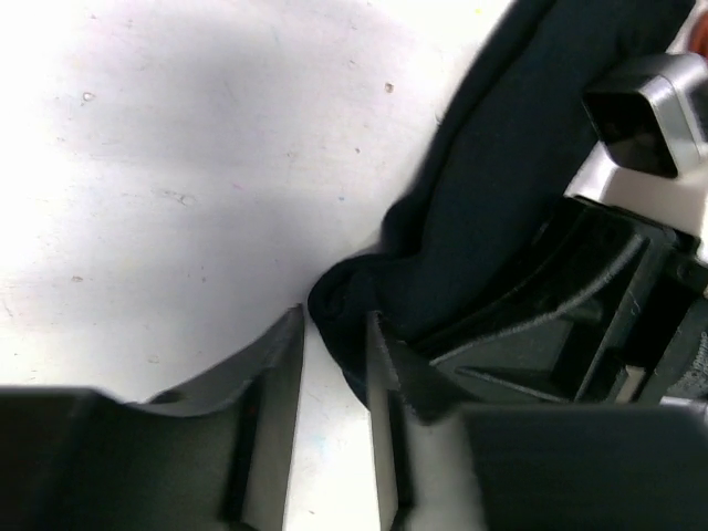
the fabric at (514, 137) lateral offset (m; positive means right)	0.07
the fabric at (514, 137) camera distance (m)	0.18
